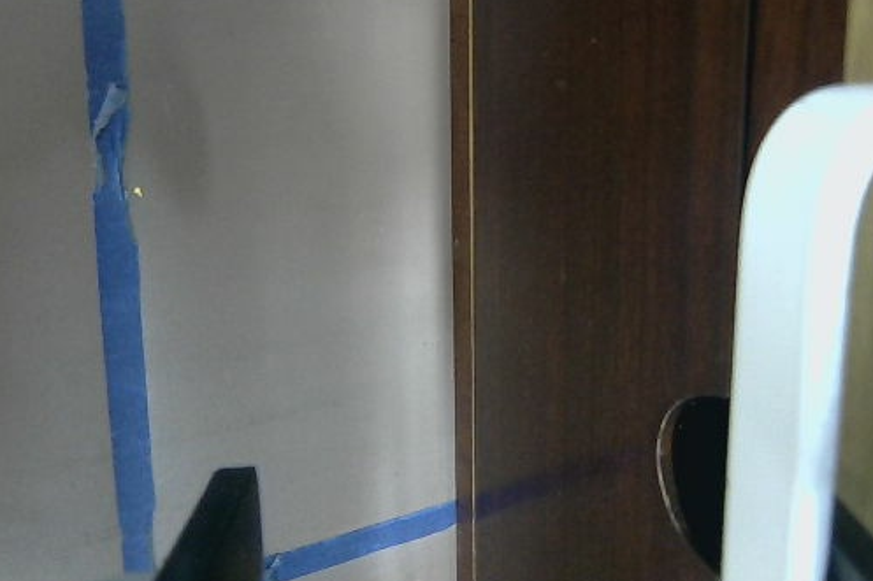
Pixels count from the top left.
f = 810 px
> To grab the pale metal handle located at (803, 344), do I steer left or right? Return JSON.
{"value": "right"}
